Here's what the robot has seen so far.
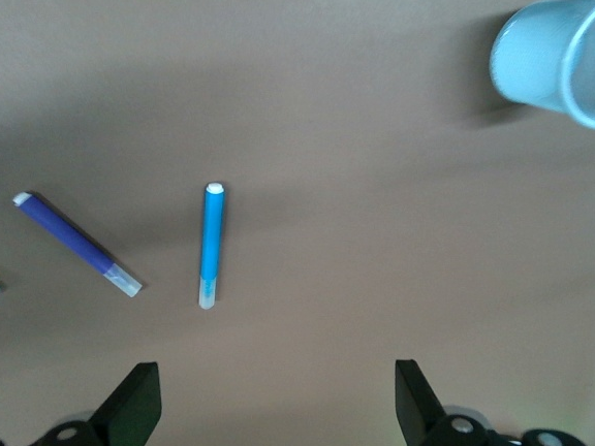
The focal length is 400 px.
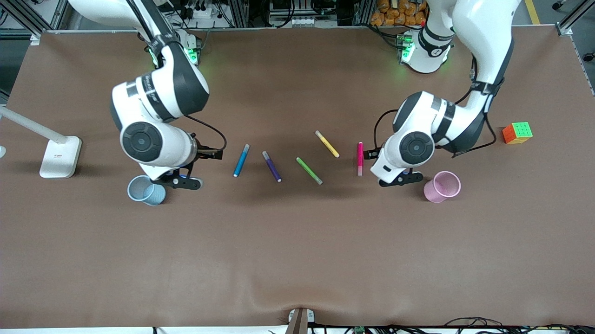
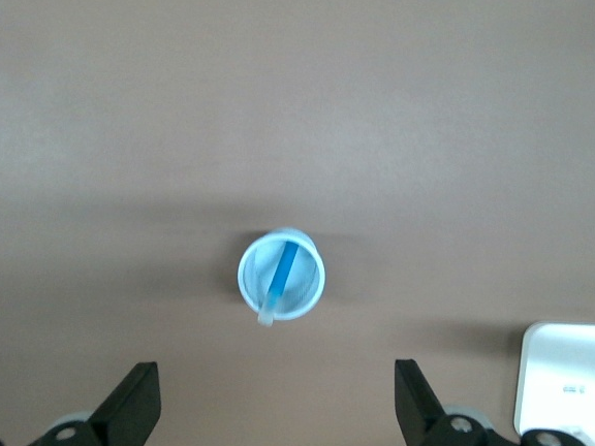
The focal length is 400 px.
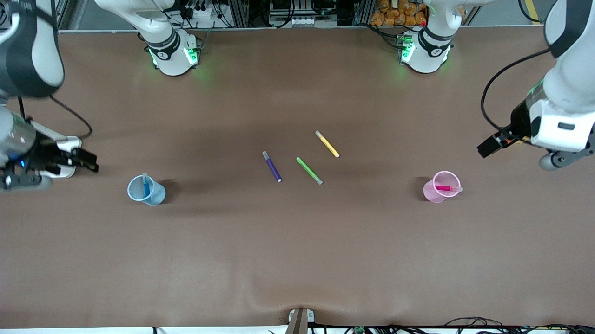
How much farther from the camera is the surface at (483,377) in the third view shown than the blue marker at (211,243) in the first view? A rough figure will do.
15 centimetres.
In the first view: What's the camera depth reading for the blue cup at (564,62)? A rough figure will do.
25 centimetres.
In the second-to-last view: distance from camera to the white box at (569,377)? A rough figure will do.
51 centimetres.
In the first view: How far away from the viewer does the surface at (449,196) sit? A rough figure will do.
39 centimetres.
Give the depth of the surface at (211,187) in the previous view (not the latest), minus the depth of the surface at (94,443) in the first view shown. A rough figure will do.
40 centimetres.
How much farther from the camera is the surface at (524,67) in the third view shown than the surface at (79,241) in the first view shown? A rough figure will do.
11 centimetres.
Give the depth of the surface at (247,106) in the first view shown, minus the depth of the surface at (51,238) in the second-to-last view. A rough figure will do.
-17 centimetres.
